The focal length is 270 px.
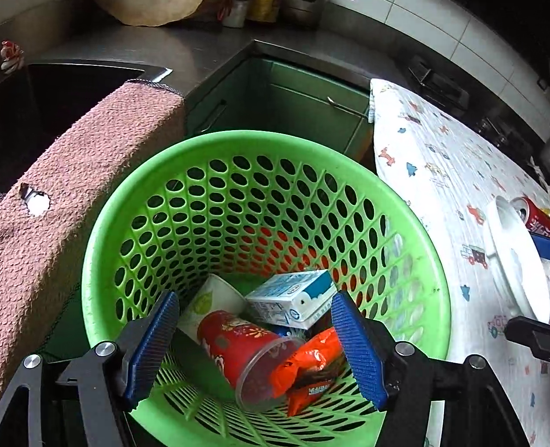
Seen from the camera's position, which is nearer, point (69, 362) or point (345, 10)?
point (69, 362)

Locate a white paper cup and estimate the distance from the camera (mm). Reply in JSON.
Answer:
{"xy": [209, 301], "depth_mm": 318}

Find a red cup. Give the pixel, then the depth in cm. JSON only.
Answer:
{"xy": [242, 350], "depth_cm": 23.1}

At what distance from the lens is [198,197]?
0.253 m

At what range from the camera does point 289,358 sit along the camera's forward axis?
22.3 centimetres

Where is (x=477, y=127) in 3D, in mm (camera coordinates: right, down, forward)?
(686, -317, 683)

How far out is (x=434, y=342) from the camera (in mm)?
166

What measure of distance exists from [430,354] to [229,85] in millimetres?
545

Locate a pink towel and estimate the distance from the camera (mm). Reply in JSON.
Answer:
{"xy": [32, 239], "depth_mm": 149}

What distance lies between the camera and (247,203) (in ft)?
0.968

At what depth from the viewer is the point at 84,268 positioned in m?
0.130

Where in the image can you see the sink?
(10, 116)

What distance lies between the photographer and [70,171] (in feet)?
0.639

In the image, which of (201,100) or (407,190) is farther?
(201,100)

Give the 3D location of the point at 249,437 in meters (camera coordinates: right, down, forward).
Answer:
(-0.013, 0.130, 0.127)

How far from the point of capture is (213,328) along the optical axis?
10.91 inches

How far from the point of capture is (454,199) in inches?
12.00

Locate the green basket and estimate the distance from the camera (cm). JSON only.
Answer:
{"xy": [266, 151], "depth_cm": 25.2}

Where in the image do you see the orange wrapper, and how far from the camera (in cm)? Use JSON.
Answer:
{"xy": [310, 358], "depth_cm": 21.4}

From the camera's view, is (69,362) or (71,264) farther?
(71,264)

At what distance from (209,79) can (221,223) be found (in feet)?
0.760

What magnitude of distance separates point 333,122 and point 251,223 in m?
0.480

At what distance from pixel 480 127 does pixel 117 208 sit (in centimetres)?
100.3
